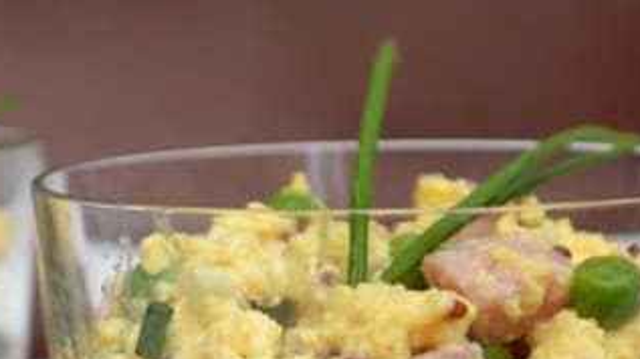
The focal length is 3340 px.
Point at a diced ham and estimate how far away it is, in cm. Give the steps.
Location: (503, 283)
Opposite edges: (422, 271), (570, 291)
Size in pixels = √((570 - 422)² + (291 - 271)²) = 149 px
Real size ≈ 1.5 cm
Depth = focal length · real size / size in pixels = 3340 · 1.5 / 149 = 33.6 cm
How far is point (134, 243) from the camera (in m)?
0.356
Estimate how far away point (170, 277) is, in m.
0.351
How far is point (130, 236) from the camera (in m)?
0.355
